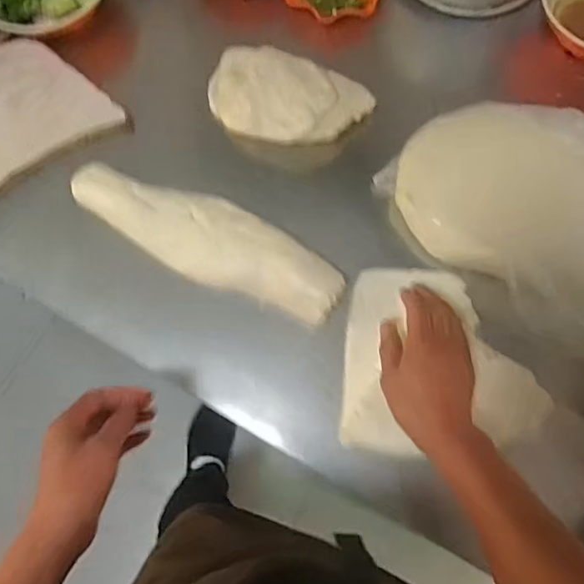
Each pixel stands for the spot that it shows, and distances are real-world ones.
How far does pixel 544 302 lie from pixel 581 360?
0.075 m

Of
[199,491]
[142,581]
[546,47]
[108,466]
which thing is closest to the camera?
[108,466]

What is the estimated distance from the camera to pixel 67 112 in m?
0.725

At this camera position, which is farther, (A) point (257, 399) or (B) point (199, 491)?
(B) point (199, 491)

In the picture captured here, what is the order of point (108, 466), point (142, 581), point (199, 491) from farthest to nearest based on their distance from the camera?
point (199, 491), point (142, 581), point (108, 466)

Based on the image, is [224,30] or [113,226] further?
[224,30]

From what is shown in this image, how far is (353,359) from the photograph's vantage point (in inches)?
26.11

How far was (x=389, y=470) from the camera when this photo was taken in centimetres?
63.7

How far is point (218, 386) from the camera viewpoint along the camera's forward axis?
668 mm

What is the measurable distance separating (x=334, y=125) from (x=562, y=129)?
0.887 ft

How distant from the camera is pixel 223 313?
671 mm

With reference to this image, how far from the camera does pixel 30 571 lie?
39.9 cm

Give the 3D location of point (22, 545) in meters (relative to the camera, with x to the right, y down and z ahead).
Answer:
(-0.197, 0.184, 0.406)

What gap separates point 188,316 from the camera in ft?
2.198

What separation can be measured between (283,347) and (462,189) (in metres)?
0.291

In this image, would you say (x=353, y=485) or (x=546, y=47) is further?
(x=546, y=47)

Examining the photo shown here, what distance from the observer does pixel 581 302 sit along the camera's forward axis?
24.81 inches

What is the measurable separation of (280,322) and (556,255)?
32.9 cm

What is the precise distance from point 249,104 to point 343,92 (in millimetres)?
128

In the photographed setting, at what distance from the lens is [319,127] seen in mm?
698

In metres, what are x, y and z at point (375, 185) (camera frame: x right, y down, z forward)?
(0.107, -0.137, 0.711)

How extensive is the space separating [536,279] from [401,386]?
244 millimetres

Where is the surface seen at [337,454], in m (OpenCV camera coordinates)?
(0.053, 0.188, 0.648)
